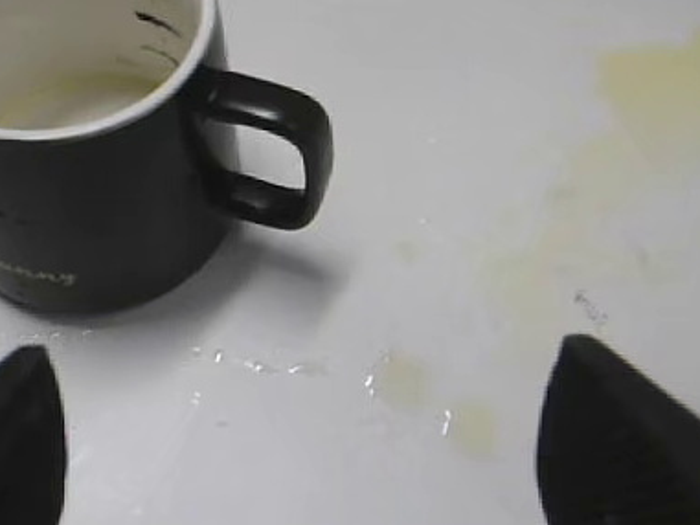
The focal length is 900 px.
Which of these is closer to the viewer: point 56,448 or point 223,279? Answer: point 56,448
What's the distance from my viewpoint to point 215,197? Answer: 251mm
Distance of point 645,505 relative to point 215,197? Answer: 177mm
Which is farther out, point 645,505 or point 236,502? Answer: point 236,502
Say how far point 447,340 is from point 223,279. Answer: 70mm
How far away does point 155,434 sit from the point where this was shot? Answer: 251mm
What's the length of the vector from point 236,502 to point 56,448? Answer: 135mm
